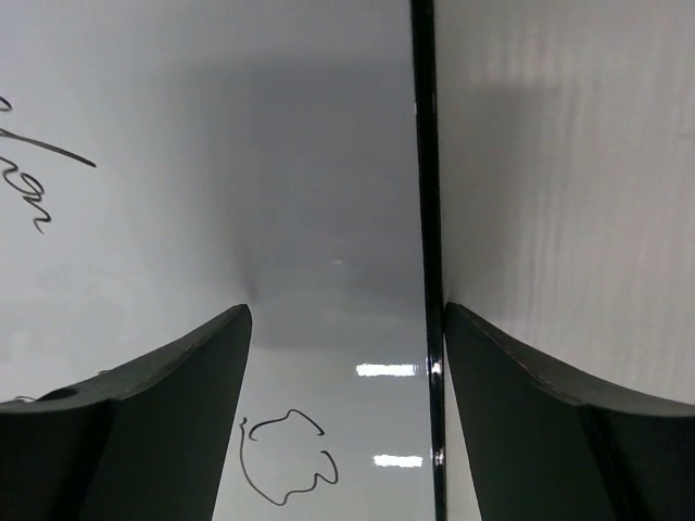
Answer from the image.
### which is deeper the surface at x=662, y=256 or the surface at x=24, y=197
The surface at x=24, y=197.

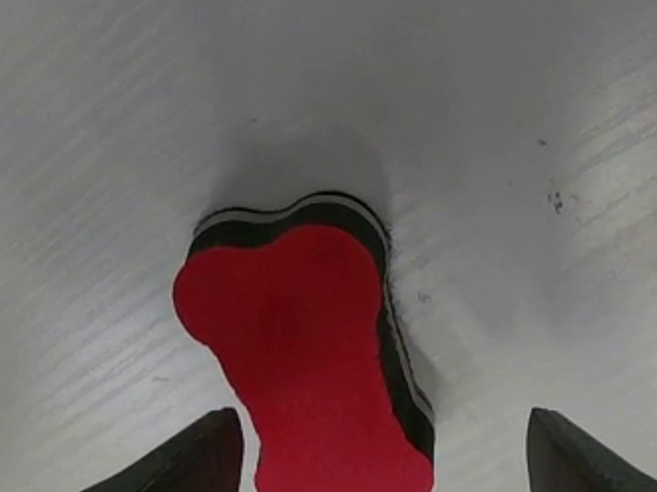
### which is deeper the surface at x=596, y=353 or the surface at x=554, y=80
The surface at x=596, y=353.

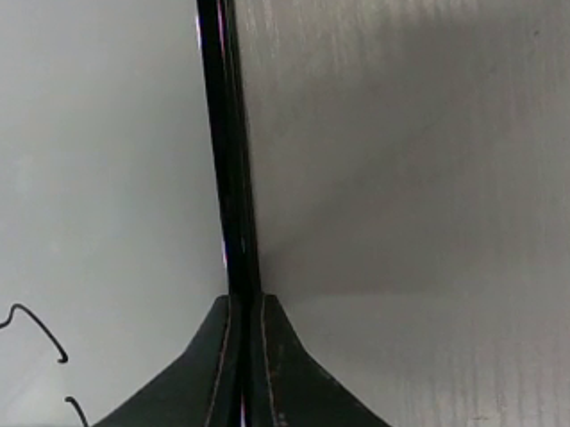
### which is deeper the surface at x=120, y=202 or the surface at x=558, y=122
The surface at x=120, y=202.

